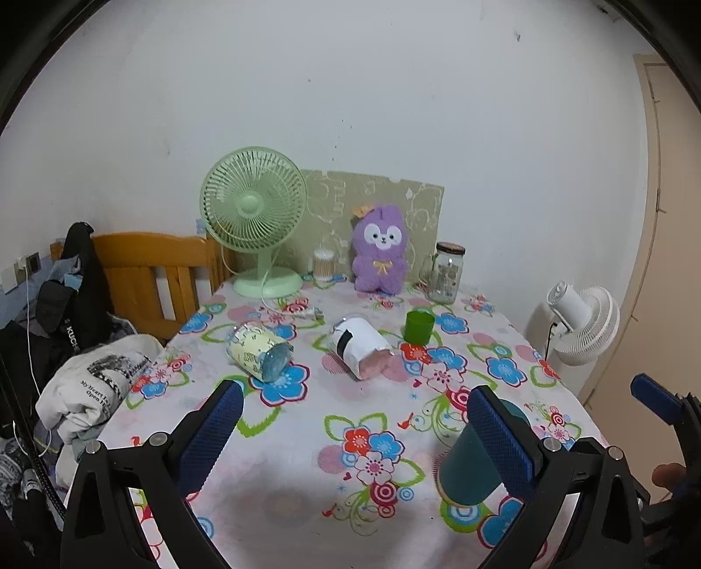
the teal cup at pixel 469,464 → the spot at pixel 516,444 length: 150 mm
dist the spot at pixel 334,452 to the spot at pixel 365,515: 81 mm
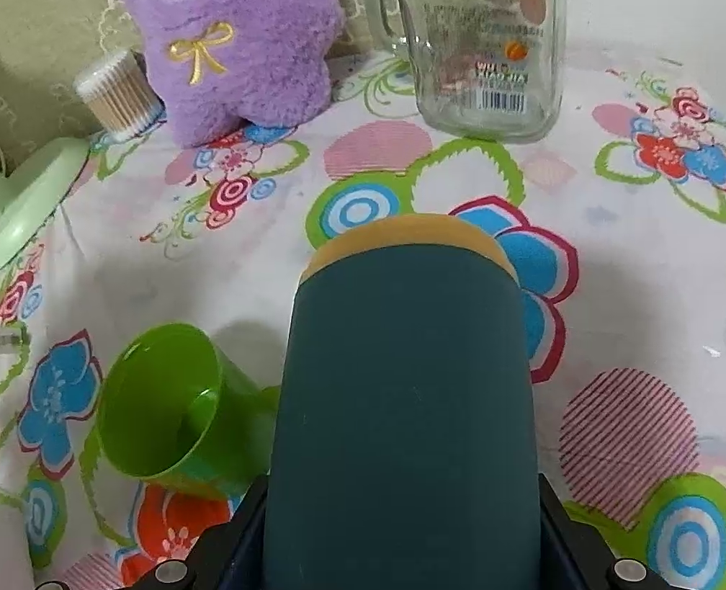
the dark teal cup at pixel 404,454 → the spot at pixel 687,490 length: 110 mm
dist the spot at pixel 117,166 to the spot at pixel 509,562: 377 mm
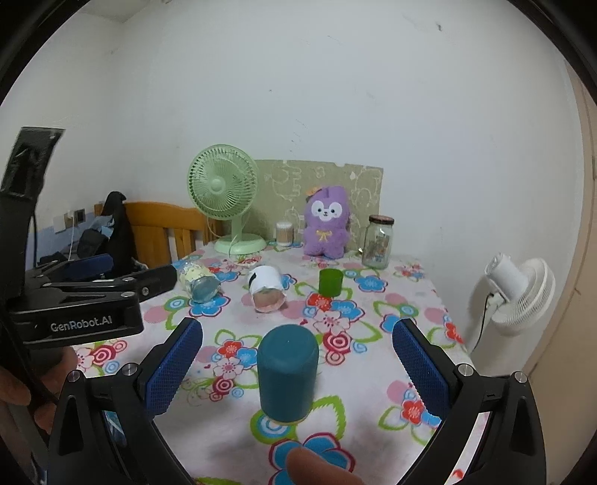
the yellow-patterned cup at pixel 198,282 → the purple plush toy at pixel 327,224 length: 400 mm
dist the spot at pixel 481,356 to the wooden headboard at pixel 164,228: 1658 mm
